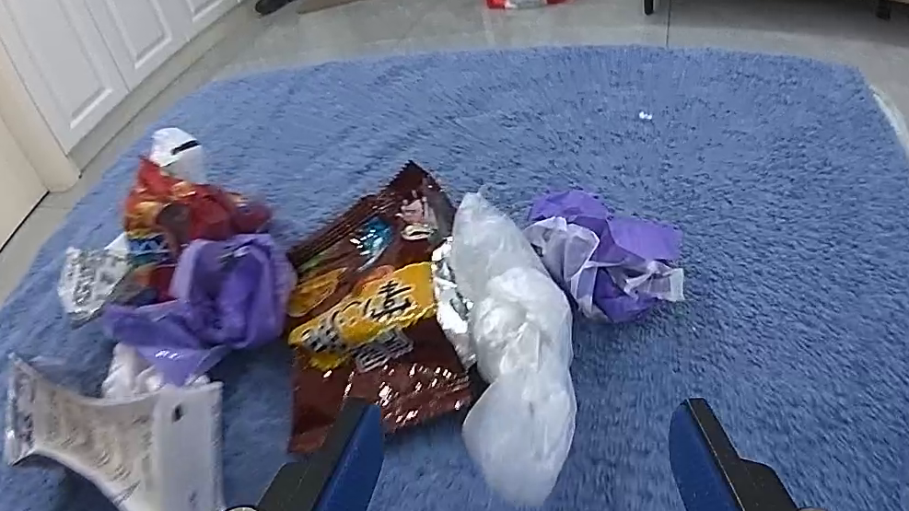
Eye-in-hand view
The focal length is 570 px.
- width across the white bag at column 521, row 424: 29 millimetres
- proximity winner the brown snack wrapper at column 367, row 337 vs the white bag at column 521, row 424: The white bag
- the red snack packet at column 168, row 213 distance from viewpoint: 202 millimetres
